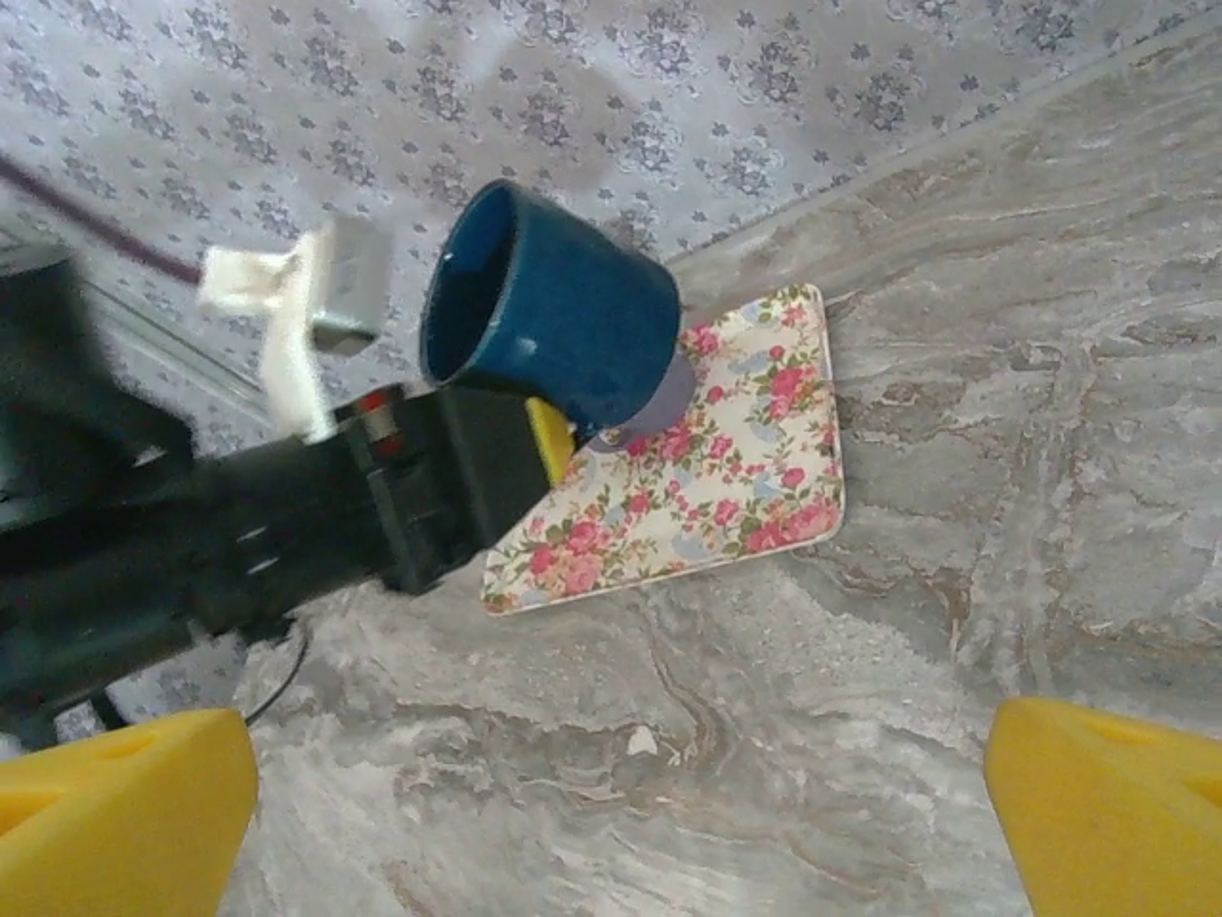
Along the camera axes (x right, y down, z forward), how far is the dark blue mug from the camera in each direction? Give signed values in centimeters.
-2.5, -5.4, 27.1

